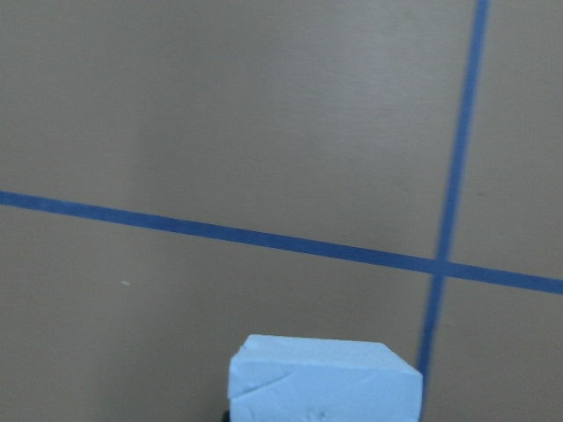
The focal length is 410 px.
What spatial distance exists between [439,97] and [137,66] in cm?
22.3

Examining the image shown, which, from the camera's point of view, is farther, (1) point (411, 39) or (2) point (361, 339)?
(1) point (411, 39)

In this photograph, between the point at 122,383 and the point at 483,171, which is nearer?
the point at 122,383

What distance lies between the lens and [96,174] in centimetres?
28.6

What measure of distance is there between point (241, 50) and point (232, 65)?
0.014 m

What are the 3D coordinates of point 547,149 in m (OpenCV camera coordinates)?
(0.193, -0.043, 0.294)

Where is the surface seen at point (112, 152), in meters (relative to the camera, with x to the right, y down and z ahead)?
(-0.120, -0.041, 0.288)

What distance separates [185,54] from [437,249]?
23.1 cm

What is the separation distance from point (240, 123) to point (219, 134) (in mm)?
17

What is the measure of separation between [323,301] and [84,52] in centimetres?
25.1

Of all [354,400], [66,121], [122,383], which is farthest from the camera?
[66,121]

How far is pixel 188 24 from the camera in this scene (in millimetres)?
306

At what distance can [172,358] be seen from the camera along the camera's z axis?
0.271 metres

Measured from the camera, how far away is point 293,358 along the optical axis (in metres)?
0.133

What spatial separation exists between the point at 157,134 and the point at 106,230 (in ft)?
0.250

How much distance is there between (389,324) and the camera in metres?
0.276

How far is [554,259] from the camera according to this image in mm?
283

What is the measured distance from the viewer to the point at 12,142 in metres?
0.289

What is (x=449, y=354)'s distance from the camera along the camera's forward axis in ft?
0.897

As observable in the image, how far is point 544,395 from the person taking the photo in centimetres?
27.0

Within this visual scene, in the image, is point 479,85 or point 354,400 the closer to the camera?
point 354,400

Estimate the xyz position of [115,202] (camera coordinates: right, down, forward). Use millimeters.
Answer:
(-116, -5, 284)

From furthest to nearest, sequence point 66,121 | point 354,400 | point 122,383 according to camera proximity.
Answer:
point 66,121, point 122,383, point 354,400
